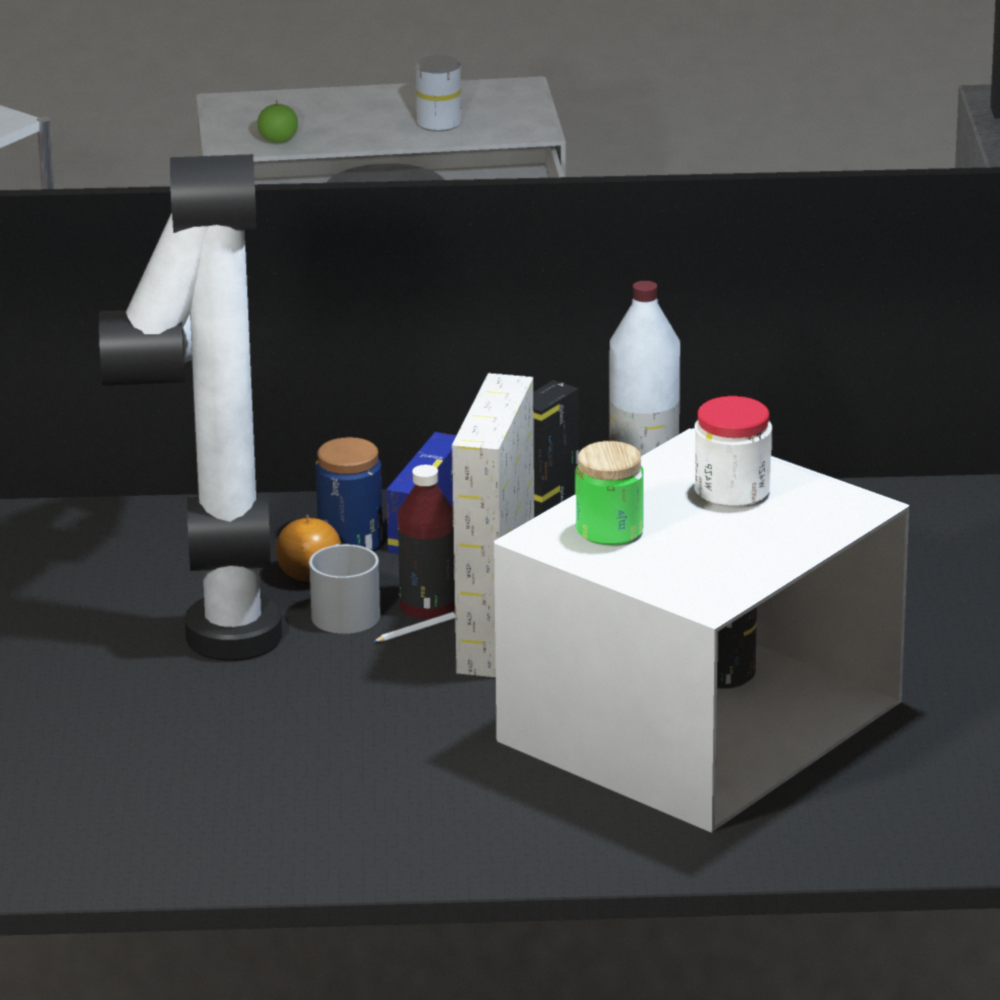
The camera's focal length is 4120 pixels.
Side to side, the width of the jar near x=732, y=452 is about 0.09 metres.
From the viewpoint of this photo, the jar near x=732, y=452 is 4.68 metres away.
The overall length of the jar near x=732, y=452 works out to 0.13 metres.
